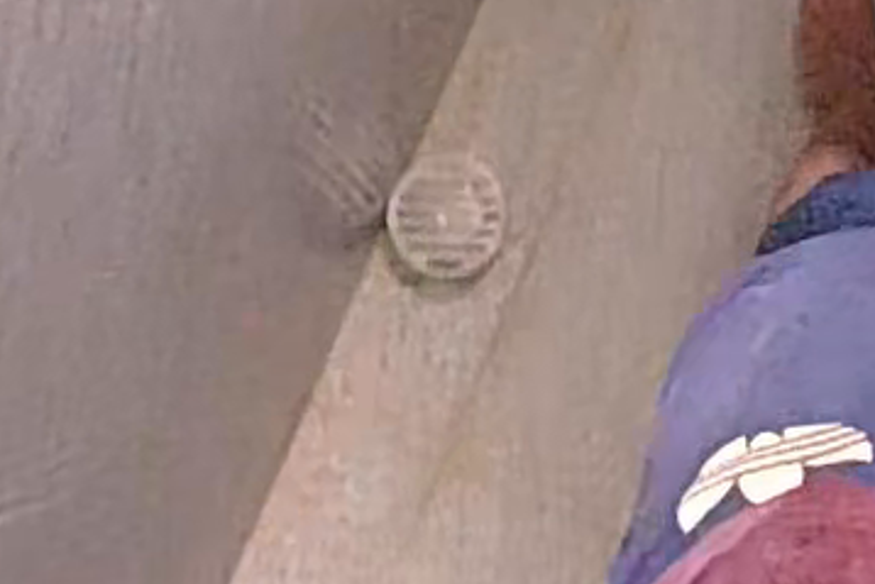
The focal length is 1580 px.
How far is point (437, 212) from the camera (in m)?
1.15
